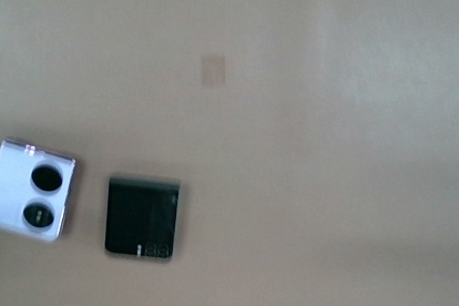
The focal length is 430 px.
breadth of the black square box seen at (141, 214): 7.1 cm
